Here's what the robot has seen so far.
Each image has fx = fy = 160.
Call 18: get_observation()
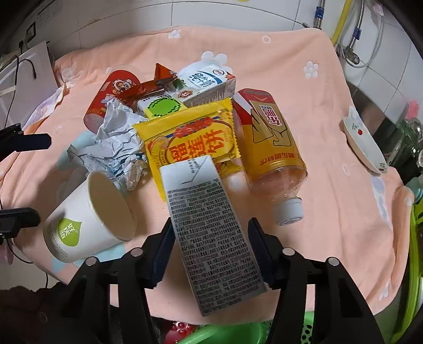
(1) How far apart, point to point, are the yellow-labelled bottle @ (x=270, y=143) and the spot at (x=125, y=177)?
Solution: Straight line: 0.15 m.
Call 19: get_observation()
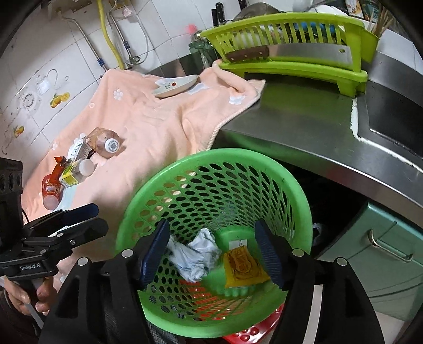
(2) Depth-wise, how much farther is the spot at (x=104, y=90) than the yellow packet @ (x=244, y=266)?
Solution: By about 0.20 m.
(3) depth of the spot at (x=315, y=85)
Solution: I'd say 0.27 m.
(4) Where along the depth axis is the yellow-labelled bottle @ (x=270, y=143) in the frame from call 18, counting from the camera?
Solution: It's roughly 0.14 m from the lens.
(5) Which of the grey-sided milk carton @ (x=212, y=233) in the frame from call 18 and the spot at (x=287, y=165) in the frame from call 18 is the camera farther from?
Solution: The spot at (x=287, y=165) in the frame from call 18 is the farther one.
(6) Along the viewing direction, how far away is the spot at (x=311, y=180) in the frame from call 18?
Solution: 0.20 m or so.
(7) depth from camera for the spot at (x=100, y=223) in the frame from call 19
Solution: It's roughly 0.12 m from the lens.
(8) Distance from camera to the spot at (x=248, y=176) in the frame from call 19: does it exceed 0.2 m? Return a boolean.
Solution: true
